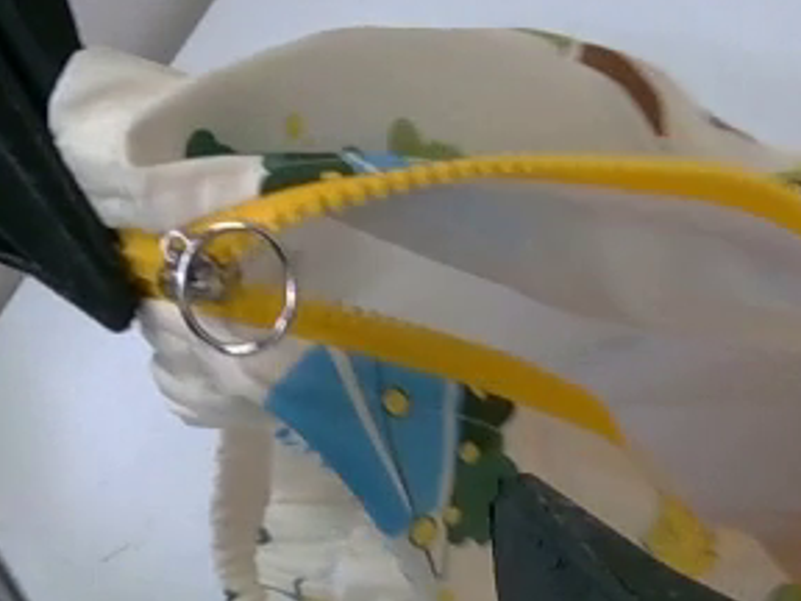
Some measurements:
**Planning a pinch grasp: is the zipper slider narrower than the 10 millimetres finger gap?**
no

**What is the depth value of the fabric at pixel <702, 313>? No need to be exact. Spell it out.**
two hundred ten millimetres

